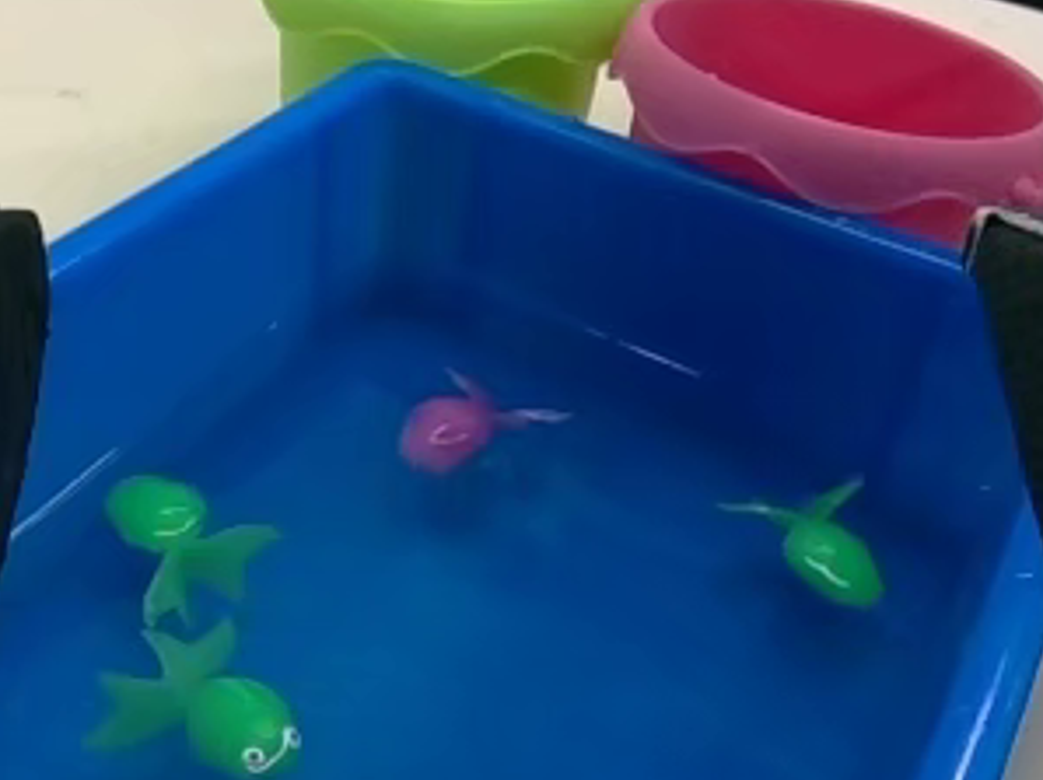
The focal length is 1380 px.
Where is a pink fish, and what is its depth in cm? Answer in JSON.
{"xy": [442, 431], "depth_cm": 32.9}
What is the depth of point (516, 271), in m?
0.35
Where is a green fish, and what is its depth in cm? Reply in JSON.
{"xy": [243, 729], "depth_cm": 24.3}
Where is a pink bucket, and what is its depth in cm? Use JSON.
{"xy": [873, 152], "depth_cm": 30.4}
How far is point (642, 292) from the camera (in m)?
0.33
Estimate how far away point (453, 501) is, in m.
0.31
